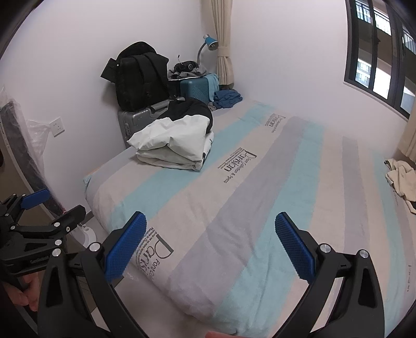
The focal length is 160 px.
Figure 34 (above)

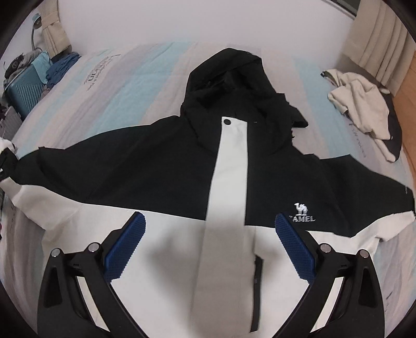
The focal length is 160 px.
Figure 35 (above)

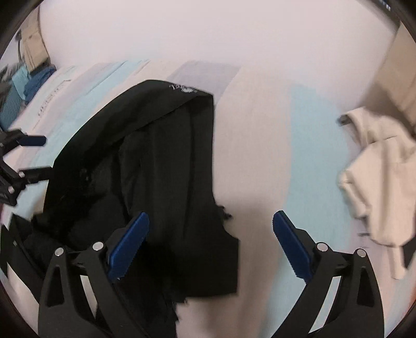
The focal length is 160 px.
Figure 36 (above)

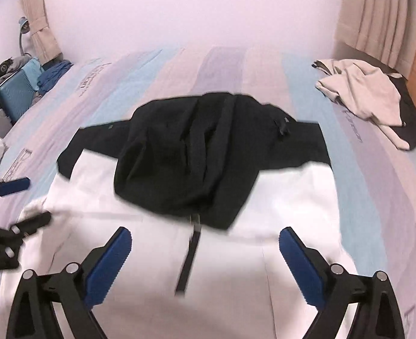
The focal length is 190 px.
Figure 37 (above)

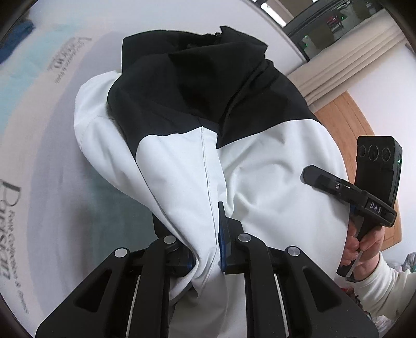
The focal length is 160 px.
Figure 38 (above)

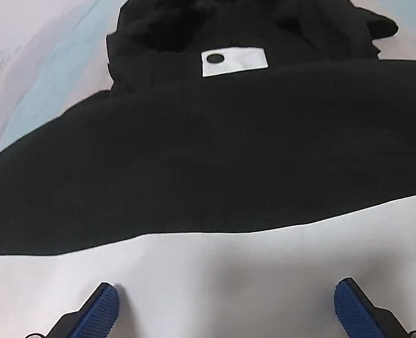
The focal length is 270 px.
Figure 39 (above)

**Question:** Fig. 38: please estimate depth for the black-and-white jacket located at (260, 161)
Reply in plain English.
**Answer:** The z-distance from the camera to the black-and-white jacket located at (260, 161) is 16.2 cm.

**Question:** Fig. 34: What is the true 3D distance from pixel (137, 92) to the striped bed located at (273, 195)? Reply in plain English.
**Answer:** The striped bed located at (273, 195) lies at a distance from pixel (137, 92) of about 87.7 cm.

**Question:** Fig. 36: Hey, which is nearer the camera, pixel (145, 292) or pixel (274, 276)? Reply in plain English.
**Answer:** In the depth comparison of pixel (145, 292) and pixel (274, 276), the closer one is pixel (145, 292).

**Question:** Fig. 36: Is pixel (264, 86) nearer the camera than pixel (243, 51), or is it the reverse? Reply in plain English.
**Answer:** Looking at pixel (264, 86) and pixel (243, 51), the camera sits closer to pixel (264, 86).

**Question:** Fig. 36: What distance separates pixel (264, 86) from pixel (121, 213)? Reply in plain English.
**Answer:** The 3D distance between pixel (264, 86) and pixel (121, 213) comes to 36.9 cm.

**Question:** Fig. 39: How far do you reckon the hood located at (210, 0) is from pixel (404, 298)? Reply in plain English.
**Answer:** The straight-line distance between the hood located at (210, 0) and pixel (404, 298) is 34.3 cm.

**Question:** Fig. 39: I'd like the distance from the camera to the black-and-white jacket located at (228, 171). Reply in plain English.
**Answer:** The distance between the lens and the black-and-white jacket located at (228, 171) is 13.3 cm.

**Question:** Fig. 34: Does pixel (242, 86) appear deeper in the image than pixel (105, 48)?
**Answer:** Yes.

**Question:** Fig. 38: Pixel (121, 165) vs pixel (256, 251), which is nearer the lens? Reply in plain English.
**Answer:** The nearer to the camera, of pixel (121, 165) and pixel (256, 251), is pixel (256, 251).

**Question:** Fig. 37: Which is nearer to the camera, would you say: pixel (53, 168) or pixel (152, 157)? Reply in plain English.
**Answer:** Looking at pixel (53, 168) and pixel (152, 157), what sits nearer the lens is pixel (152, 157).

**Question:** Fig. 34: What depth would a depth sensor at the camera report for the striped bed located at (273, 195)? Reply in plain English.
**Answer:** Along the camera's viewing axis, the striped bed located at (273, 195) is 51.5 cm out.

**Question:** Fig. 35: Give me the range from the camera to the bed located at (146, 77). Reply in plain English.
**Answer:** The z-distance from the camera to the bed located at (146, 77) is 45.1 cm.

